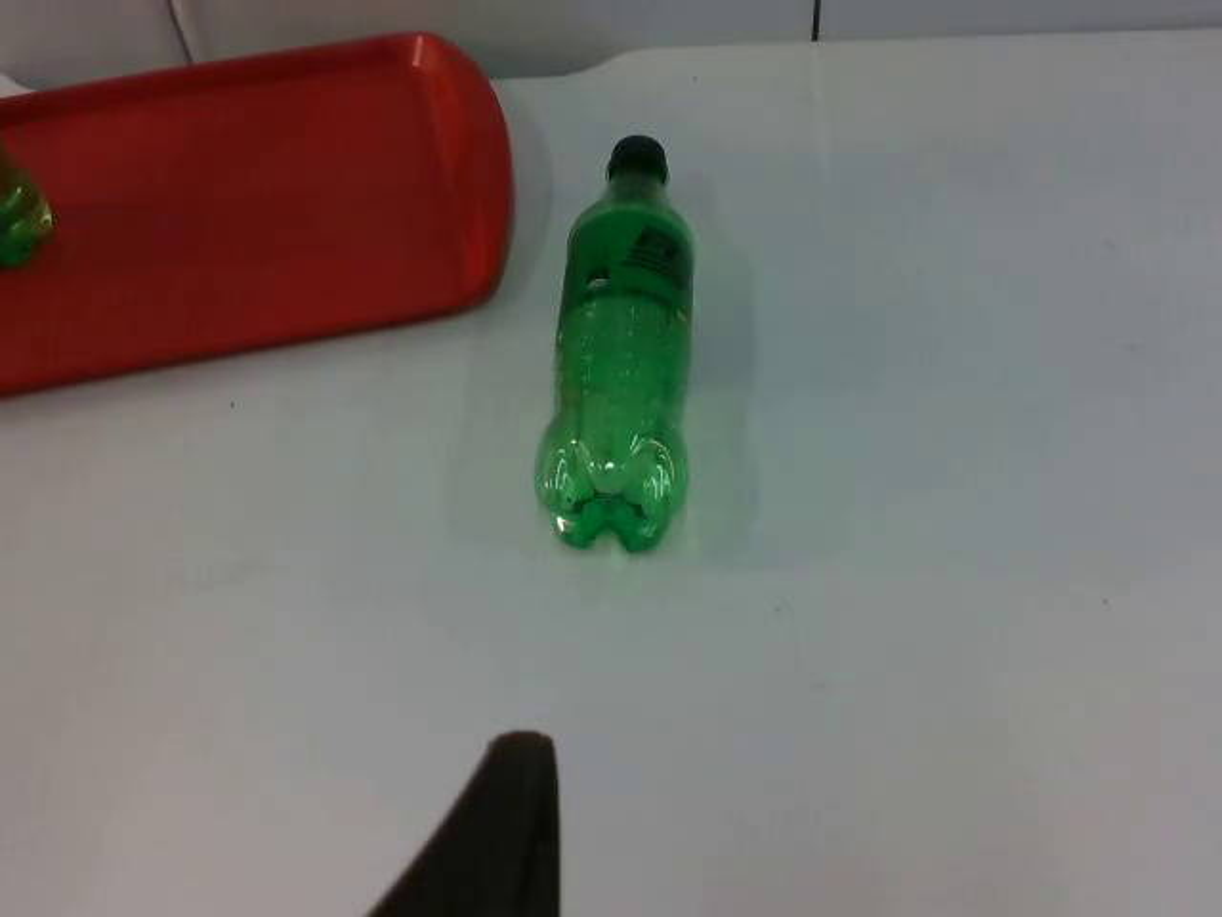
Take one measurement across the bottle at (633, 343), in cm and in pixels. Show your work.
True size ≈ 5.8 cm
Opposite edges: (556, 341), (690, 345)
Size in the image = √((690 - 556)² + (345 - 341)²) = 134 px
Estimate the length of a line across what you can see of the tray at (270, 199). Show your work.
True size ≈ 25.2 cm
Opposite edges: (54, 237), (509, 156)
Size in the image = √((509 - 54)² + (237 - 156)²) = 462 px
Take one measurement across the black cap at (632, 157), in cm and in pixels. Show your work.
True size ≈ 2.7 cm
Opposite edges: (612, 156), (665, 160)
Size in the image = √((665 - 612)² + (160 - 156)²) = 53 px
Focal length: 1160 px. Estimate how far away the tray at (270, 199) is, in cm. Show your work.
Depth = focal length × true size / size in the image = 1160 × 25.2 / 462 = 63.3 cm
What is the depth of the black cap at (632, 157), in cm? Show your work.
Depth = focal length × true size / size in the image = 1160 × 2.7 / 53 = 59.1 cm
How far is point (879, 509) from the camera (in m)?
0.493
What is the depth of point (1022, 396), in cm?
53.0
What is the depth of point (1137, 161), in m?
0.636
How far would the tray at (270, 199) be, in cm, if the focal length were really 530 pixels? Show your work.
Depth = focal length × true size / size in the image = 530 × 25.2 / 462 = 28.9 cm
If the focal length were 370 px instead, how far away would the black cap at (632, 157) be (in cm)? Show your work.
Depth = focal length × true size / size in the image = 370 × 2.7 / 53 = 18.8 cm
